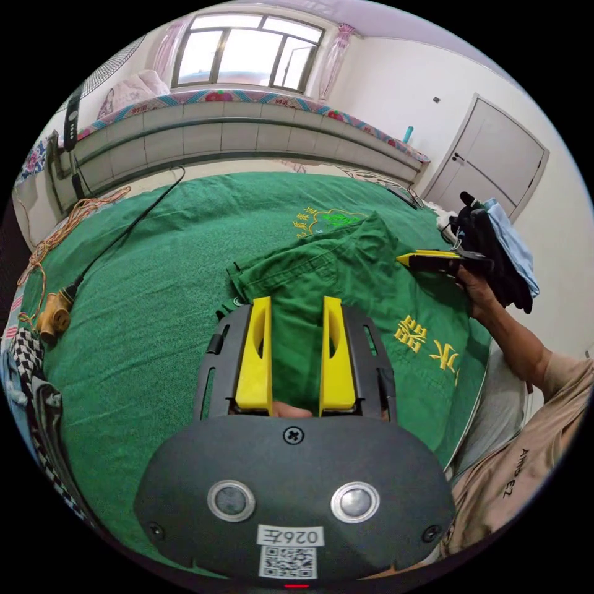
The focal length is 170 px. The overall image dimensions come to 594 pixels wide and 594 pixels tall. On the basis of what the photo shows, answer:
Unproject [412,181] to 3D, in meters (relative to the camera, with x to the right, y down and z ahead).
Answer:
(1.511, -1.619, 1.690)

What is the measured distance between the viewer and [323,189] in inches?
16.20

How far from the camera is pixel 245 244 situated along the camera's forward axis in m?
0.246

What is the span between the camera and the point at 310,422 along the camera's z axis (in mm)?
49

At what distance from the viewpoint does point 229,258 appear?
224mm

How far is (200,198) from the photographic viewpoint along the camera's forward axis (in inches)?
11.20

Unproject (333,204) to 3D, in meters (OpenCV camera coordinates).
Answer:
(0.084, -0.240, 0.382)

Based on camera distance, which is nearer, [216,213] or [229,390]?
[229,390]

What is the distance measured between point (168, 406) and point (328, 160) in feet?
5.237

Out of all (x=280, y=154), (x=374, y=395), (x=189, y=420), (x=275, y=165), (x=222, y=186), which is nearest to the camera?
(x=374, y=395)

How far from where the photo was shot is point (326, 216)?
33.7cm

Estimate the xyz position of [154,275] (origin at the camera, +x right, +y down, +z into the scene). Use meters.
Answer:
(-0.194, -0.036, 0.183)

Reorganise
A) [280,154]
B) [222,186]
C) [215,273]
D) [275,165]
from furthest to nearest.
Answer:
[280,154] → [275,165] → [222,186] → [215,273]

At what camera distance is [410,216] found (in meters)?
0.519

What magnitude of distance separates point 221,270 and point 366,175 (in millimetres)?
925

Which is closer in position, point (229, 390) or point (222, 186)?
point (229, 390)

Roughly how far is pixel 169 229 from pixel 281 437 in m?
0.344

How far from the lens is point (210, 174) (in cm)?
37.7

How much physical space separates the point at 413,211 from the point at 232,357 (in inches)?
32.55

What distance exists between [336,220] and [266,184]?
195mm

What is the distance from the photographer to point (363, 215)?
38.1 centimetres

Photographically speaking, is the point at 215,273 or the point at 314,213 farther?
the point at 314,213

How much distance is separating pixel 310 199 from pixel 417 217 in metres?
0.485
